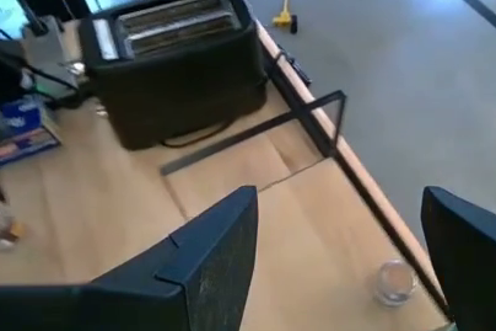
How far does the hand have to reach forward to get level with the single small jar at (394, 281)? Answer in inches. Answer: 9.3
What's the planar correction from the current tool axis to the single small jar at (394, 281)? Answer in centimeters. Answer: 8.3 right / 23.1 down
